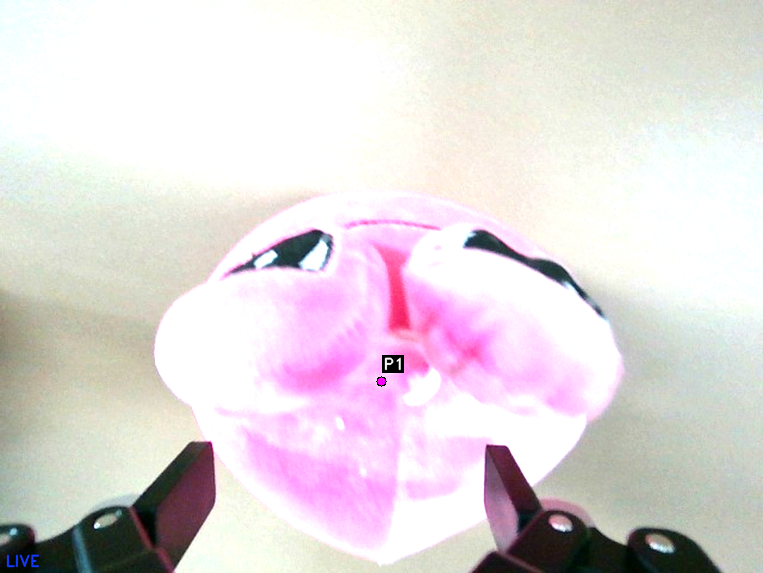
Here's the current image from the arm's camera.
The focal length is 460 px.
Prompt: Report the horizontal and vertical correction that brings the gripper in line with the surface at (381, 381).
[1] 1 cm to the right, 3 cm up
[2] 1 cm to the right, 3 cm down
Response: 1

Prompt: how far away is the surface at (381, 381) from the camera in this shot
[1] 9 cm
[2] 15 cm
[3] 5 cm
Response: 2

